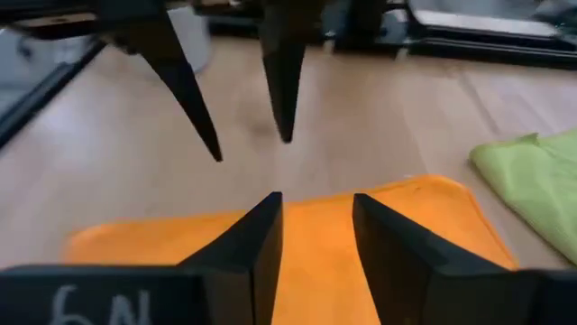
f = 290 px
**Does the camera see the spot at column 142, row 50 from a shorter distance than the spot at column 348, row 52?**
Yes.

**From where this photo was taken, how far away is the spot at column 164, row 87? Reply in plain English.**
Close to 32.2 centimeters.

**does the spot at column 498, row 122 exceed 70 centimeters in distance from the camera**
No.

